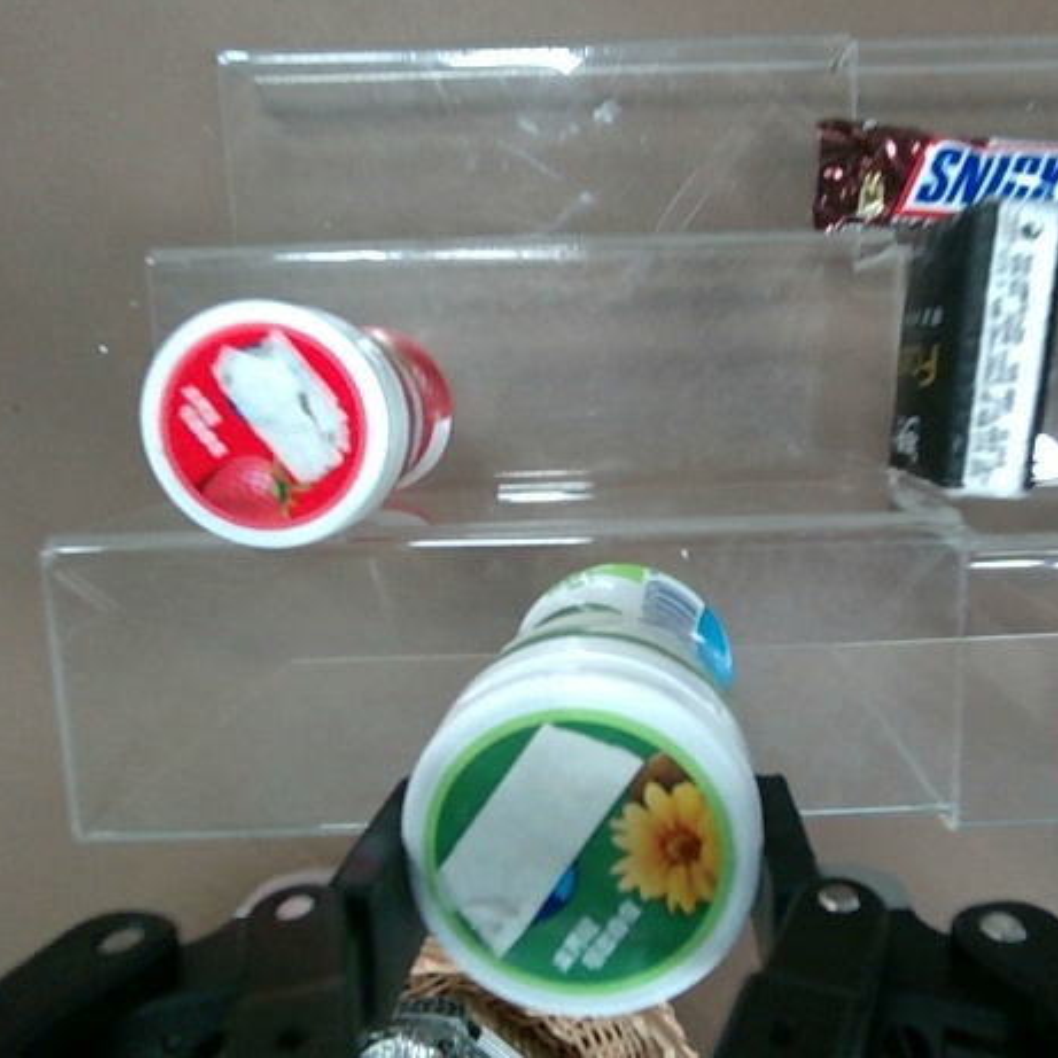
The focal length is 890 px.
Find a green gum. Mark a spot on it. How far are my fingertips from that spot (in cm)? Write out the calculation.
Where the fingertips would meet: pixel (595, 812), depth ≈ 15.5 cm
Green gum: pixel (586, 857), depth ≈ 12.8 cm
Forward = object depth - fingertip depth = 12.8 - 15.5 = -2.7 cm
Right of the fingertips ≈ 0.0 cm
Down from the fingertips ≈ -0.2 cm
Distance = sqrt(forward^2 + right^2 + down^2) = sqrt((-2.7)^2 + 0.0^2 + (-0.2)^2) = 2.7 cm
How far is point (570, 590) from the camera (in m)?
0.192
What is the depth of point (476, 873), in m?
0.129
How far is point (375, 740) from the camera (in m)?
0.231
